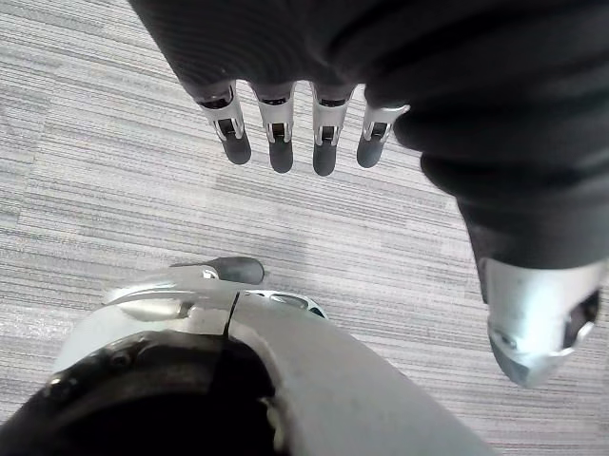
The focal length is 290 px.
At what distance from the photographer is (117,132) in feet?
1.730

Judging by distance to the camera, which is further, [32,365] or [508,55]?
[32,365]

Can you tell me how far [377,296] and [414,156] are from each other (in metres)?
0.326

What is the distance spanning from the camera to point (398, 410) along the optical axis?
0.297 ft

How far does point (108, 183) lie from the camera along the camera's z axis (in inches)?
20.55

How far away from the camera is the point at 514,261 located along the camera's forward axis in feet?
0.251

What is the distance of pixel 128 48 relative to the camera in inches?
21.15

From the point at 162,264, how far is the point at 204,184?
16.9cm

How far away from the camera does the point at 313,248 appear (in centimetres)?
59.8

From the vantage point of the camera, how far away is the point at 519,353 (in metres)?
0.093

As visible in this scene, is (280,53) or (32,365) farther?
(32,365)

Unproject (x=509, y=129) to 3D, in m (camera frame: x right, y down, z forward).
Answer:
(0.038, -0.020, 0.055)

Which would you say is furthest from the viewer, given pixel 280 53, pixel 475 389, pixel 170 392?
pixel 475 389

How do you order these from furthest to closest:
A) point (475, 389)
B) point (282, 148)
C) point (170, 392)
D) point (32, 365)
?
1. point (475, 389)
2. point (32, 365)
3. point (282, 148)
4. point (170, 392)

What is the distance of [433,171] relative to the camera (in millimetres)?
78

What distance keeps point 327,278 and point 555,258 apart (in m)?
0.539

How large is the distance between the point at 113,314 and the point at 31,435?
0.081 m

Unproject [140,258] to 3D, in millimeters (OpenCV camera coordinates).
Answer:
(-316, 42, 529)

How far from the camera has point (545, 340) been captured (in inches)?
3.38

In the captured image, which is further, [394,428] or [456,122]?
[394,428]

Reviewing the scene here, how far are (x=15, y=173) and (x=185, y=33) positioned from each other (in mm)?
645

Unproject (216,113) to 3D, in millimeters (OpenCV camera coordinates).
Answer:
(-42, -54, 126)

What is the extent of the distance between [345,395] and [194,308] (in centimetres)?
8.4
